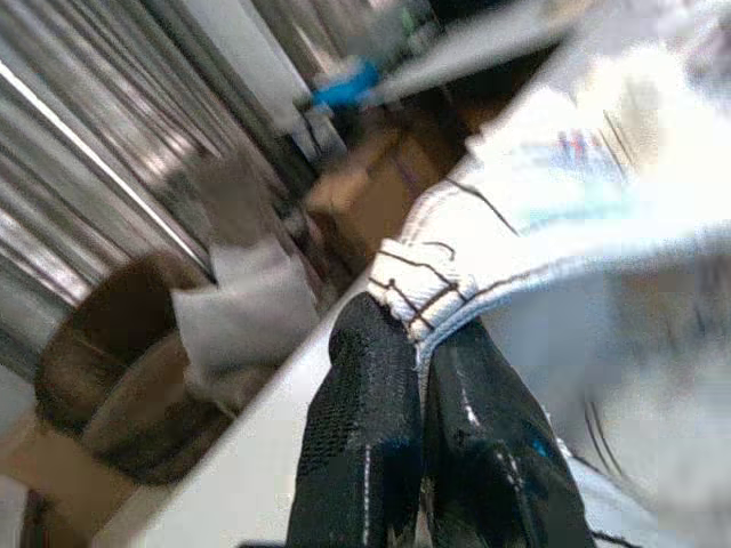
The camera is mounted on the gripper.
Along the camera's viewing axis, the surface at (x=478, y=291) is 73 mm out.
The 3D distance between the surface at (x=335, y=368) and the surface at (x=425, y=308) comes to 17 mm.
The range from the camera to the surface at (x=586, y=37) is 880 mm.
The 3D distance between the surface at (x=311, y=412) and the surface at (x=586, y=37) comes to 1030 mm.
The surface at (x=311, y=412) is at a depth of 67 mm.
